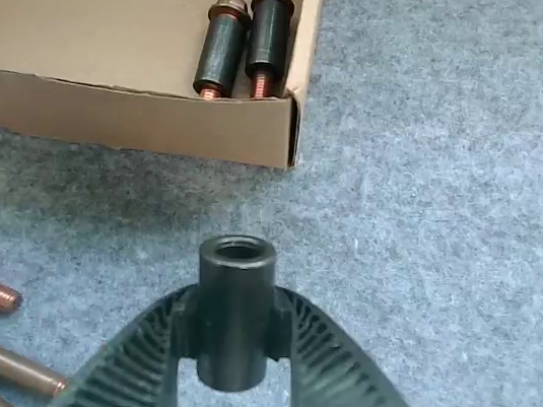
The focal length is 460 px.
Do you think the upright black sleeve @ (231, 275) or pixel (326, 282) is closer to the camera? upright black sleeve @ (231, 275)
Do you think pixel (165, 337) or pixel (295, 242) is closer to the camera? pixel (165, 337)
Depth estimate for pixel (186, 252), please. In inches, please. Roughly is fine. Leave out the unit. 8
